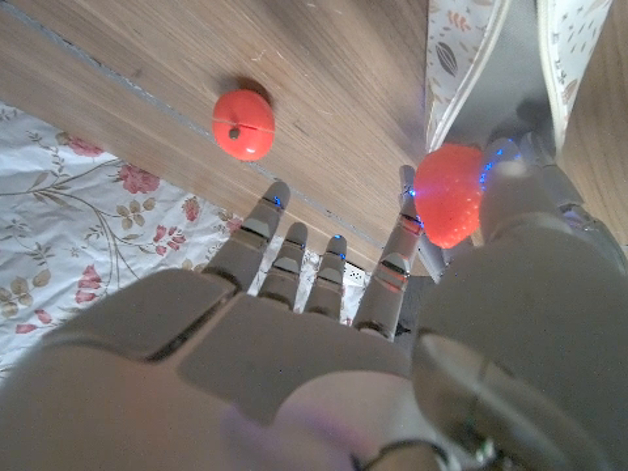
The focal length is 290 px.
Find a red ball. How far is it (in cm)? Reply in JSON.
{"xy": [245, 123], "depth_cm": 25.9}
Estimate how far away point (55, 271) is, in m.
0.450
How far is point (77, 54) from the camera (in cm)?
28.8
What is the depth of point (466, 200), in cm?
12.9
